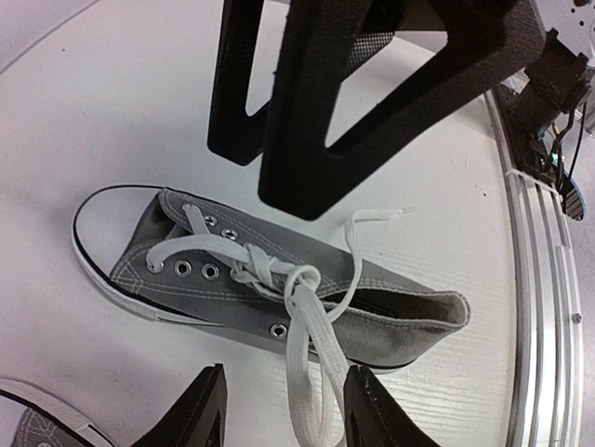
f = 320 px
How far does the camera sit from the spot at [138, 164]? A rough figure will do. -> 251 millimeters
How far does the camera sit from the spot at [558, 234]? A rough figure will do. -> 274 millimeters
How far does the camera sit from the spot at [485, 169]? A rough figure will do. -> 319 millimeters
